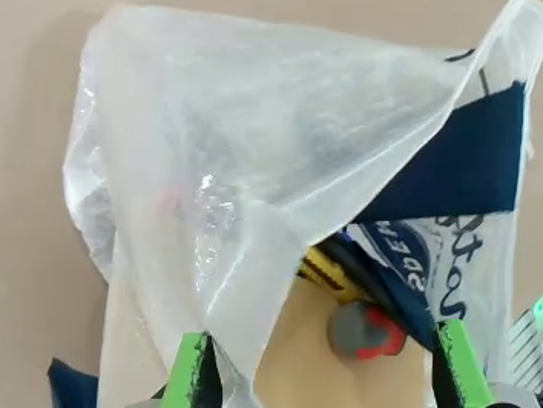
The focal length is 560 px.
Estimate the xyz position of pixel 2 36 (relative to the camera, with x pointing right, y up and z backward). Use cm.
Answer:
(-15.0, 9.0, -27.2)

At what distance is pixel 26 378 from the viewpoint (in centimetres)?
31.3

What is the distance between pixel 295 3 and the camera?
1.133 ft

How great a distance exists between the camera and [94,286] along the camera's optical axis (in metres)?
0.324

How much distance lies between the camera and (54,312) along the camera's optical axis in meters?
0.315

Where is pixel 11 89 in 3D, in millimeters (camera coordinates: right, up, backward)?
(-145, 62, -281)

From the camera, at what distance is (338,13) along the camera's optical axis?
35.9 cm

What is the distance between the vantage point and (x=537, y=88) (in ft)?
1.551

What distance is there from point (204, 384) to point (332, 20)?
29.1cm

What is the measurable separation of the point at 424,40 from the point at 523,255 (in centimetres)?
25.2

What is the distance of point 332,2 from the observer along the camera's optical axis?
1.167 ft

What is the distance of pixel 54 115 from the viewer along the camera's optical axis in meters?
0.295

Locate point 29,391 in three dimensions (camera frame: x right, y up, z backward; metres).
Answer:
(-0.155, -0.116, -0.315)

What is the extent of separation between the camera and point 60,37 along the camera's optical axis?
0.287 m
